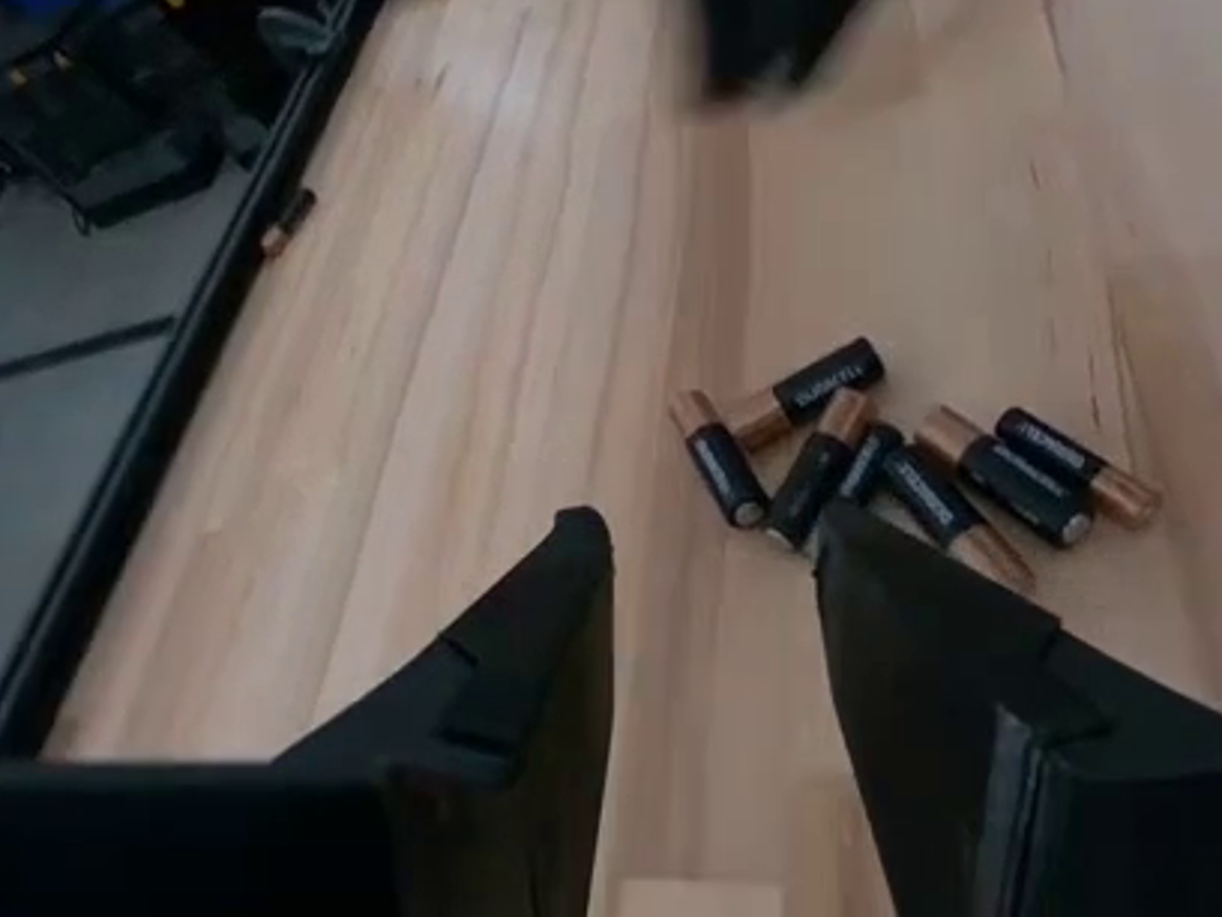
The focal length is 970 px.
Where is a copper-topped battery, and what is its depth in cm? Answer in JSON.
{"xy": [762, 418], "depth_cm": 29.3}
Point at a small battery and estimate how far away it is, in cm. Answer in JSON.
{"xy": [1040, 498], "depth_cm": 23.7}
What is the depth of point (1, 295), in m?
2.93
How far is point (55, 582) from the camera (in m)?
0.40
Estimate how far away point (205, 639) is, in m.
0.36
